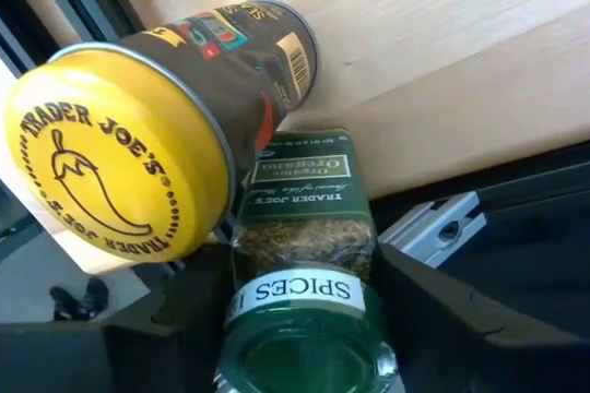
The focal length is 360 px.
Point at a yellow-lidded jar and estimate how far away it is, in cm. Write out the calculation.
Pixel: (114, 141)
Edge pixels: (36, 70), (204, 238)
Span in the image = √((204 − 36)² + (238 − 70)²) = 238 px
Actual span ≈ 4.6 cm
Depth = focal length × actual span / span in the image = 360 × 4.6 / 238 = 7.0 cm
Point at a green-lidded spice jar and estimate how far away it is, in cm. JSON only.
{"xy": [305, 340], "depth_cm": 7.6}
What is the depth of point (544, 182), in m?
0.15
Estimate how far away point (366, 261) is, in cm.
9.6
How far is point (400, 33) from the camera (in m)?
0.14
